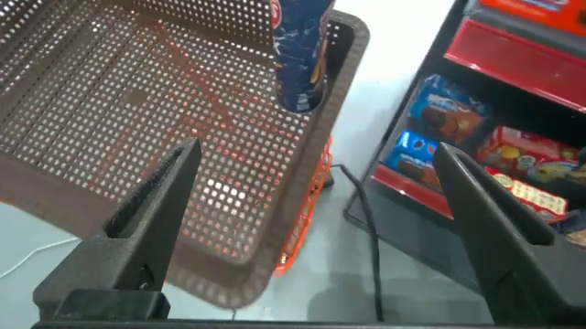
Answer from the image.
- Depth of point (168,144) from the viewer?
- 386mm
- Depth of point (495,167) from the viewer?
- 657mm
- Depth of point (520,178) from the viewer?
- 651mm
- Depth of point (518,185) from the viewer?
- 527mm
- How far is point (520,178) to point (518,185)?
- 159mm
